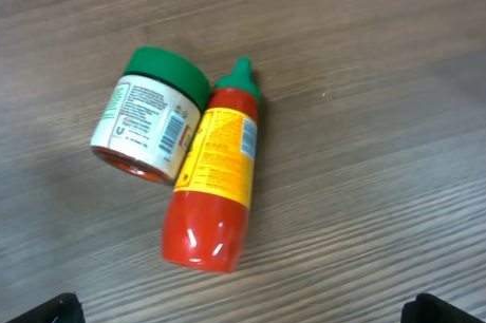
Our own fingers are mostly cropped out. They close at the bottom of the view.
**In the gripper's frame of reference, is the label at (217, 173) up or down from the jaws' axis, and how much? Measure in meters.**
Down 0.023 meters.

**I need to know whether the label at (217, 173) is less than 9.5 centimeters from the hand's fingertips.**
No.

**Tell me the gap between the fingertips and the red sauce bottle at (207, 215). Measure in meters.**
0.141 meters.

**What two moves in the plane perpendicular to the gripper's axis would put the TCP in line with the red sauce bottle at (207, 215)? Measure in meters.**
Left 0.027 meters and down 0.045 meters.

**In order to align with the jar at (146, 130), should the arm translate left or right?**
Left.

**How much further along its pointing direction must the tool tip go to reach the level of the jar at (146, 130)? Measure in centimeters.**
15.3 centimeters.

